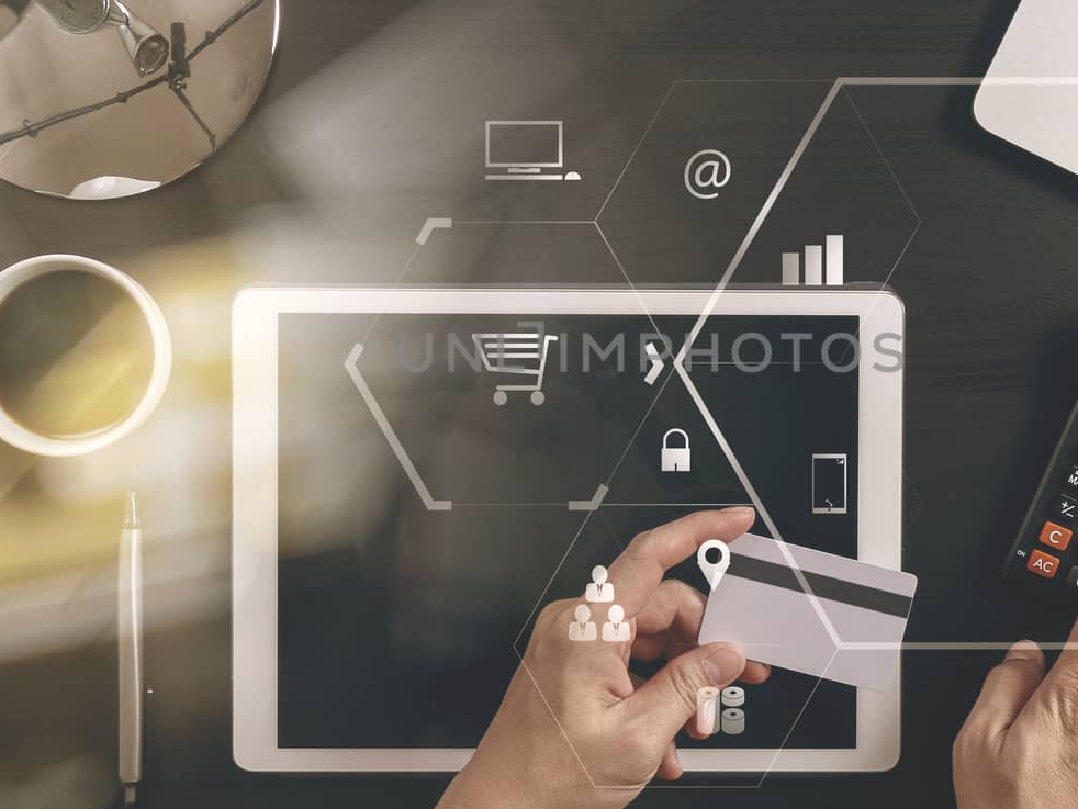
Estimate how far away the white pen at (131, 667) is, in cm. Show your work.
Edge pixels: (131, 494), (129, 804)
Physical size parallel to the image plane ≈ 20.0 cm
Size in the image = √((131 − 129)² + (804 − 494)²) = 310 px
Focal length ≈ 1090 px
Distance = focal length × physical size / size in the image = 1090 × 20.0 / 310 = 70.3 cm
